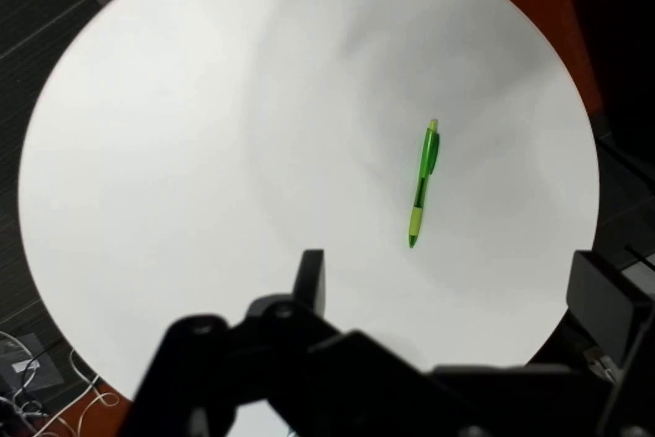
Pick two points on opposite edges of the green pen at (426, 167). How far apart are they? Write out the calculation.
Physical span: about 13.4 cm
Endpoints: (412, 247), (435, 119)
Span in pixels = sqrt((435 - 412)^2 + (247 - 119)^2) = 130 px
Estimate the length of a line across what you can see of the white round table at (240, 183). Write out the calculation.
Physical span: about 57.7 cm
Endpoints: (19, 202), (596, 154)
Span in pixels = sqrt((596 - 19)^2 + (202 - 154)^2) = 579 px
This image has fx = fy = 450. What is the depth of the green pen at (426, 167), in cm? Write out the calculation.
Distance = focal length * physical span / span in pixels = 450 * 13.4 / 130 = 46.4 cm
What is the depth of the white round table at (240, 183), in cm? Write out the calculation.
Distance = focal length * physical span / span in pixels = 450 * 57.7 / 579 = 44.8 cm
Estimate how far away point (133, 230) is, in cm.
45.2
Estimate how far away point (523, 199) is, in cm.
48.5
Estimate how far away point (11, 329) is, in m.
1.31
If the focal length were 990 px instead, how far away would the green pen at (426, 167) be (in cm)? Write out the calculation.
Distance = focal length * physical span / span in pixels = 990 * 13.4 / 130 = 102.0 cm
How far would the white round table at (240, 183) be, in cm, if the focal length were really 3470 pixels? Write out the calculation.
Distance = focal length * physical span / span in pixels = 3470 * 57.7 / 579 = 345.8 cm
